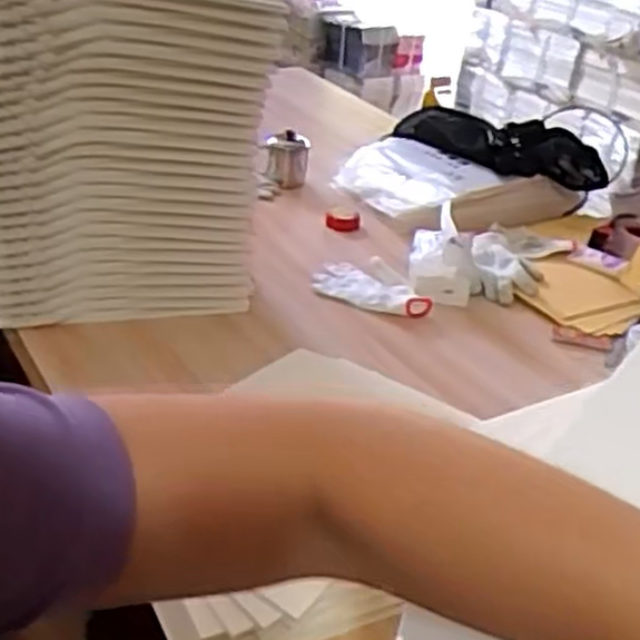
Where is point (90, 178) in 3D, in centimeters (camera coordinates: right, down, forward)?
(-29.4, -18.1, 107.3)

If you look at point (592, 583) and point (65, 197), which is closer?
point (592, 583)

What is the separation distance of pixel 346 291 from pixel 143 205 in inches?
14.19

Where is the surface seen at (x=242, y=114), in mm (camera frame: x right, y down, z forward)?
(-103, -272, 1108)

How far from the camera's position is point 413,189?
1537 mm

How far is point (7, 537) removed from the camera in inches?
10.75

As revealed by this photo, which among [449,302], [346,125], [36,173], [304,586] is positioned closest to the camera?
[304,586]

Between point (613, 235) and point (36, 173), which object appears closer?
point (36, 173)

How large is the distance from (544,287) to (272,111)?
94.5 cm

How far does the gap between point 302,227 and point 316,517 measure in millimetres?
1229

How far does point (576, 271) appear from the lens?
143.0cm

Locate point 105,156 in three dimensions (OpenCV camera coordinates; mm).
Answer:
(-272, -207, 1061)

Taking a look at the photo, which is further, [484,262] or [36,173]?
[484,262]

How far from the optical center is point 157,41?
3.257 feet

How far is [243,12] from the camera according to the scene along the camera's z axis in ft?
3.333

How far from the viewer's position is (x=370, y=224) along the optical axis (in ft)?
5.061

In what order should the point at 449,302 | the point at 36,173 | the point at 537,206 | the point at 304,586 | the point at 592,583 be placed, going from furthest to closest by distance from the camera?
the point at 537,206 > the point at 449,302 > the point at 36,173 > the point at 304,586 > the point at 592,583

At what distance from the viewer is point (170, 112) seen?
105.9 centimetres

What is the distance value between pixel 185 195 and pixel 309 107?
1023 mm

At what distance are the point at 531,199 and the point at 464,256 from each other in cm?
30.1

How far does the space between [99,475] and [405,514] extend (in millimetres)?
111

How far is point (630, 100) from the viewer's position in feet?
8.955

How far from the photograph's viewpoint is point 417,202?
153.0 centimetres
